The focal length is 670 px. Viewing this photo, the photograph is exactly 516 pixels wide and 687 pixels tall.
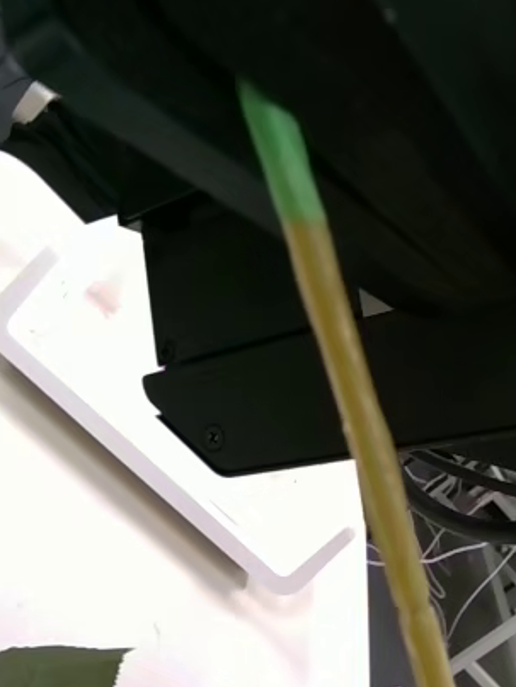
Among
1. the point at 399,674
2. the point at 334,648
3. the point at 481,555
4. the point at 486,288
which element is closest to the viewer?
the point at 486,288

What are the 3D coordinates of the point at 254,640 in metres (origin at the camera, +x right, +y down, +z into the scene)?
(-0.003, 0.260, 0.568)

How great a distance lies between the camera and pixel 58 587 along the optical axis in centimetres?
45.0

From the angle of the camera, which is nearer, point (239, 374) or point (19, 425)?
point (239, 374)

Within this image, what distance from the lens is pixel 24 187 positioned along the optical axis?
907mm

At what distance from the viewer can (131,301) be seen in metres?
0.800

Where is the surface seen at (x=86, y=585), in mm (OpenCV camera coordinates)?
(-121, 171, 469)

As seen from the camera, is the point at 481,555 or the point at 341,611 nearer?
the point at 341,611

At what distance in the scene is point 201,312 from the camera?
10.6cm

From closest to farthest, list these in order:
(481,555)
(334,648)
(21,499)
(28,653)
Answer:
(28,653) < (21,499) < (334,648) < (481,555)

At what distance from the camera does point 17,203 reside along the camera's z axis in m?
0.856

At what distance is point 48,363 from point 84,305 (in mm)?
199

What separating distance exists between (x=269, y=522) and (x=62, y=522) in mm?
280

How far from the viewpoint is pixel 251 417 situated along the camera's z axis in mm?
101

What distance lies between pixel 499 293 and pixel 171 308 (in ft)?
0.179

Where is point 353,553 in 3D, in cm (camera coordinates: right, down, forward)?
(12.7, 28.0, 86.5)

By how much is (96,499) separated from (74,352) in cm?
18.7

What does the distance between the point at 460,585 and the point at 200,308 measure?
3.678 meters

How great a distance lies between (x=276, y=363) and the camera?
3.83 inches

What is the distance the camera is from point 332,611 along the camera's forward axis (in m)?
0.712

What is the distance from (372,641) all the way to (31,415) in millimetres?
2205

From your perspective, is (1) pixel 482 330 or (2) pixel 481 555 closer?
(1) pixel 482 330

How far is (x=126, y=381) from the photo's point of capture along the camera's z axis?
2.387 feet
